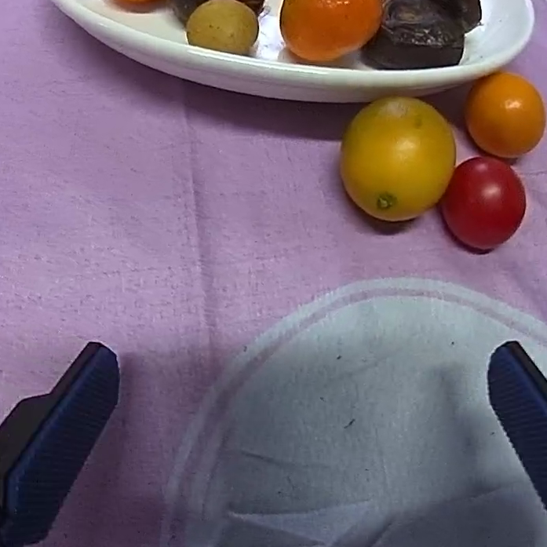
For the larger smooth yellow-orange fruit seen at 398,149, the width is 1.4 in.
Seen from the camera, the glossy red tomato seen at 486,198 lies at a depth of 5.9 in.
